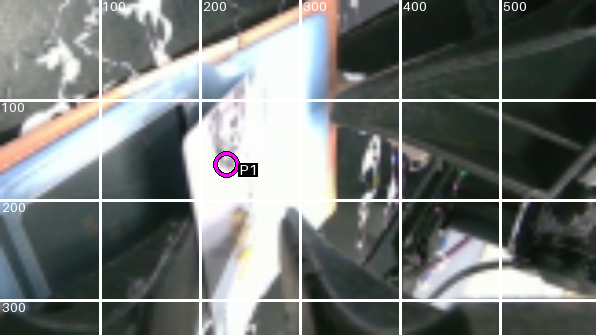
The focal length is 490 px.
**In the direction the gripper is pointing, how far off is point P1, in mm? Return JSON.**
{"result_mm": 7}

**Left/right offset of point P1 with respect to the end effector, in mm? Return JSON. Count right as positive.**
{"right_mm": -3}

